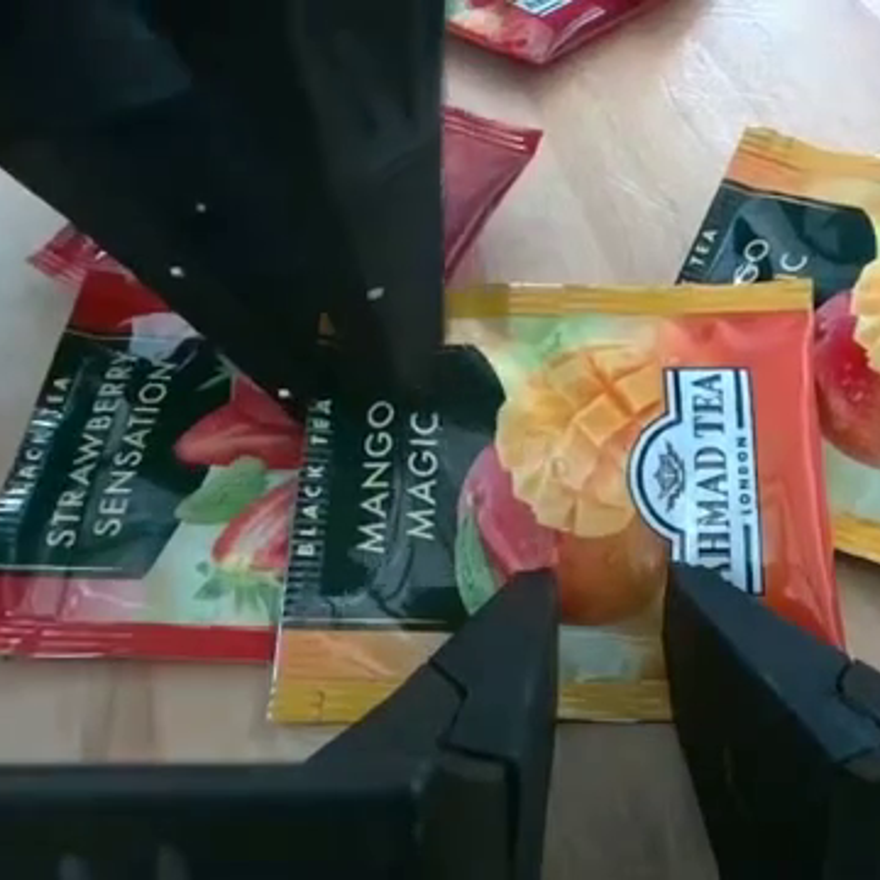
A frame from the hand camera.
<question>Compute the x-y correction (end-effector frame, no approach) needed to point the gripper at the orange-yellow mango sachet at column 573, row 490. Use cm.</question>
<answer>left: 0.5, up: 1.5</answer>
